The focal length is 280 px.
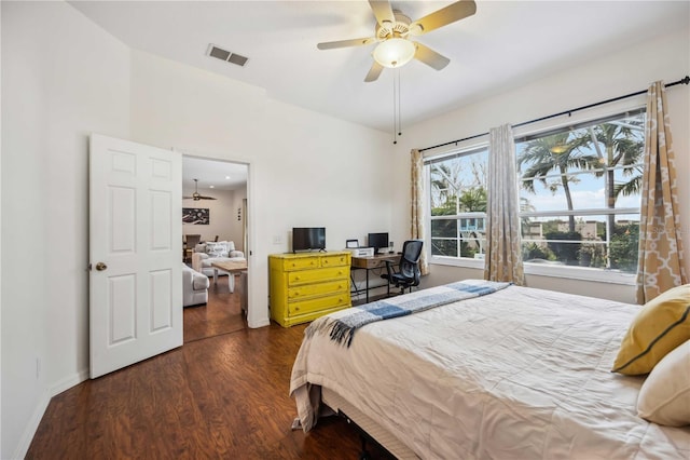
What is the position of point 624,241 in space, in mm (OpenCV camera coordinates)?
(2786, 113, 2824)

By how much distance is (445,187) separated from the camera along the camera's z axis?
4434 mm

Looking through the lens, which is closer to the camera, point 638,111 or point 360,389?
point 360,389

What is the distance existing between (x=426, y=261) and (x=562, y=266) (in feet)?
5.56

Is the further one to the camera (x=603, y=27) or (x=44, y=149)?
(x=603, y=27)

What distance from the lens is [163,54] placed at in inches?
109

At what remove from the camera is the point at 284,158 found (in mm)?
3795

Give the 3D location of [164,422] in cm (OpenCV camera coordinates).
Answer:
(-112, 120, 176)

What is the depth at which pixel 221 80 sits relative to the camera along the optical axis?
10.5 feet

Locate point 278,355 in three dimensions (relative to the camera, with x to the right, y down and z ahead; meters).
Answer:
(-0.63, 1.19, 2.68)

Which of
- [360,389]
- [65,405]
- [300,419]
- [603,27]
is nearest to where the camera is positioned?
[360,389]

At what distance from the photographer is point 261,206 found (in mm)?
3584

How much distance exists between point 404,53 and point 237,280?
5.78 meters

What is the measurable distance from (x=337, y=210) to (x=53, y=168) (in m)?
3.09

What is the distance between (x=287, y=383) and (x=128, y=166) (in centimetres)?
230

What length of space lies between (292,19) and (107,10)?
1427mm

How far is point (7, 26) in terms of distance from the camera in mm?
1468

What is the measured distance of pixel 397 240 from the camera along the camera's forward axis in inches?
195

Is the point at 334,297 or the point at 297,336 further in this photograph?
the point at 334,297

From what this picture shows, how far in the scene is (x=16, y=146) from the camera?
5.13 feet

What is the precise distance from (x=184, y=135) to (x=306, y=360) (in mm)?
2638

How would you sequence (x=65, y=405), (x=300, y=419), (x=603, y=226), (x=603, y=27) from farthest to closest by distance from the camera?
1. (x=603, y=226)
2. (x=603, y=27)
3. (x=65, y=405)
4. (x=300, y=419)

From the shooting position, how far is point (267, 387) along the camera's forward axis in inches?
84.7
